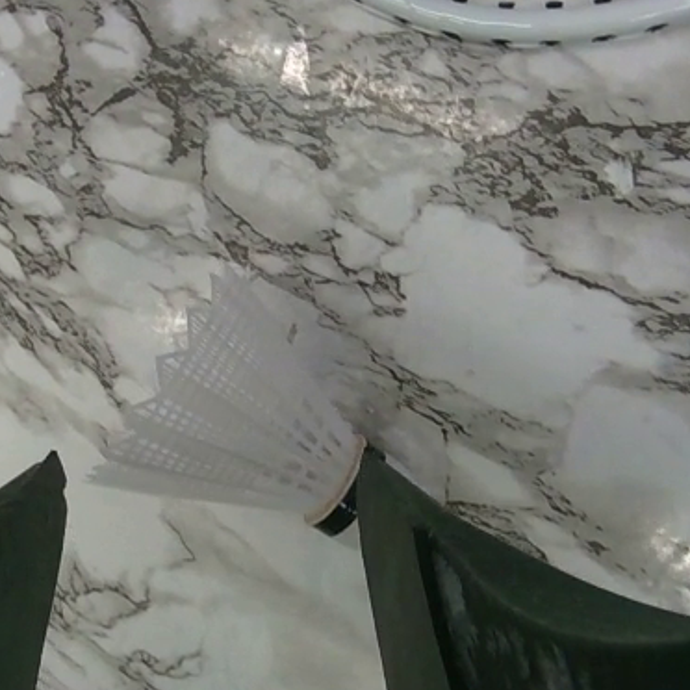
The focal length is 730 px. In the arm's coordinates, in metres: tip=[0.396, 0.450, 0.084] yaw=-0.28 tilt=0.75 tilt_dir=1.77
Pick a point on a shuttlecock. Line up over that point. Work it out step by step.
Shuttlecock: pixel (236, 388)
Spot straight below the gripper: (269, 434)
Gap right in the image ≈ -0.007 m
Gap up in the image ≈ 0.011 m
Image right, in the arm's axes = (cos(yaw), sin(yaw)) = (cos(-0.28), sin(-0.28)) = (0.961, -0.276)
Image up, in the arm's axes = (-sin(yaw), cos(yaw)) = (0.276, 0.961)
Move = gap right · image right + gap up · image up = -0.007 · (0.961, -0.276) + 0.011 · (0.276, 0.961) = (-0.004, 0.013) m
New position = tip + move = (0.396, 0.450) + (-0.004, 0.013) = (0.392, 0.463) m
Distance to move = √((-0.004)² + 0.013²) = 0.014 m
Lined up already (within 0.02 m)? 0.014 < 0.02, so yes
